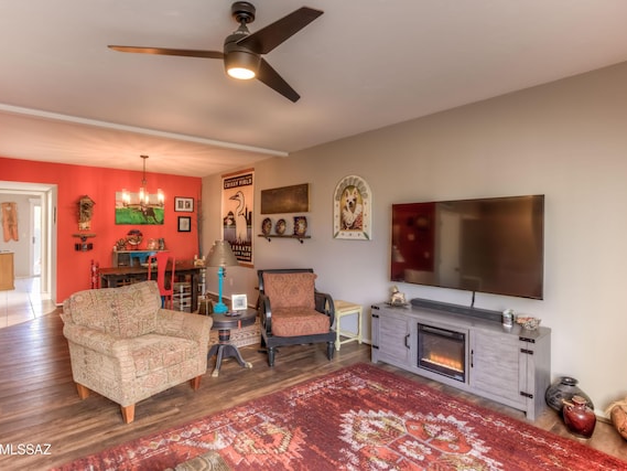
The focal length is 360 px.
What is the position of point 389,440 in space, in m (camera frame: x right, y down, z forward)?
(0.51, 1.38, 2.41)

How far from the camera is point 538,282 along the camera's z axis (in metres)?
2.91

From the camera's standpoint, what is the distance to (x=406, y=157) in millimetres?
4082

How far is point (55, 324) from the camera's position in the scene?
519 centimetres

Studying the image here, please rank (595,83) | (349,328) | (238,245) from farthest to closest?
(238,245), (349,328), (595,83)

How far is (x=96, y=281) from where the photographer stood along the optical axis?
591 cm

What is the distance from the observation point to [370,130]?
443 cm

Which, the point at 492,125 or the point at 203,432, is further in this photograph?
the point at 492,125

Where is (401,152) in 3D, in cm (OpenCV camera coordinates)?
(102, -96, 413)

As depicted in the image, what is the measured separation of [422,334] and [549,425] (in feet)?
3.76

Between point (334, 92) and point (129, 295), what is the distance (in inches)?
104

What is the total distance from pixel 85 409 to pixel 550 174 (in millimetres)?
4250

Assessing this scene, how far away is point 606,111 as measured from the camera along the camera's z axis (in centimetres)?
279

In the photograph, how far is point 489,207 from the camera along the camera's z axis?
3194 millimetres

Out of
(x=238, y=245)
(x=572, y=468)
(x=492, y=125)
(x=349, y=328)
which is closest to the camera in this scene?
(x=572, y=468)

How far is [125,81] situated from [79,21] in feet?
2.72

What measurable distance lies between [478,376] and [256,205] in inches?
174

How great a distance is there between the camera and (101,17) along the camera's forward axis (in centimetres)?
204

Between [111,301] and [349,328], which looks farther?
[349,328]

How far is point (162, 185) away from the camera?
24.6 feet

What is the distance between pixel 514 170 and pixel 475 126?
1.92 ft

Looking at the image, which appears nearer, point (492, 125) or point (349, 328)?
point (492, 125)

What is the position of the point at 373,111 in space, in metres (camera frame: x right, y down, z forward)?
(0.62, -1.29, 3.74)
